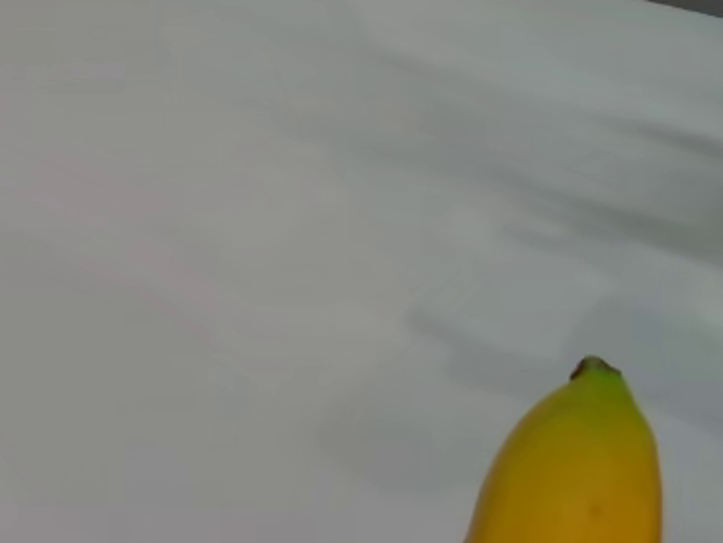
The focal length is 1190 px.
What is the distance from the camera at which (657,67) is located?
0.617 meters

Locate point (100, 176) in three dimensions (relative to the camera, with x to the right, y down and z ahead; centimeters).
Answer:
(-11.6, -4.3, 52.6)

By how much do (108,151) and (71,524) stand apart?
21.7 centimetres

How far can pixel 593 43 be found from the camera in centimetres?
63.4

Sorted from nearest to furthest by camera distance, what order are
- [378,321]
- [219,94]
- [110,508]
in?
[110,508]
[378,321]
[219,94]

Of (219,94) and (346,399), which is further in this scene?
(219,94)

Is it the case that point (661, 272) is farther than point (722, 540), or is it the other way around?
point (661, 272)

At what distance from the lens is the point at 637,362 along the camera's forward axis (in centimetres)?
44.9

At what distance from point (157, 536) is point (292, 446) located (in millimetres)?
59

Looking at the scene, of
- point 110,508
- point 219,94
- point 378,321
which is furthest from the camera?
point 219,94

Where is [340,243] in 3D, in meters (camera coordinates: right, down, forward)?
(-0.008, -0.012, 0.496)

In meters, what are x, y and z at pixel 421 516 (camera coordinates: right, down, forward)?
(0.019, 0.080, 0.386)

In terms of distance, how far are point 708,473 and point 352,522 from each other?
0.396ft

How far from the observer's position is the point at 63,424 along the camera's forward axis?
408 mm

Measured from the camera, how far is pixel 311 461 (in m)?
0.402

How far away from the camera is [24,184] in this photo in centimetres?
51.9

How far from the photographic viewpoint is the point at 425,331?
45.7 centimetres

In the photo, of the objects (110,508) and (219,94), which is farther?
(219,94)

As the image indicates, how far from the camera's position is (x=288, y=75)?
601 millimetres

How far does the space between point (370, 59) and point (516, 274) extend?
0.179 m

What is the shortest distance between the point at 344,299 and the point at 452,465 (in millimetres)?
93

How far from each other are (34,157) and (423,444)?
0.238 m

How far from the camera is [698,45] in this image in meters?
0.636
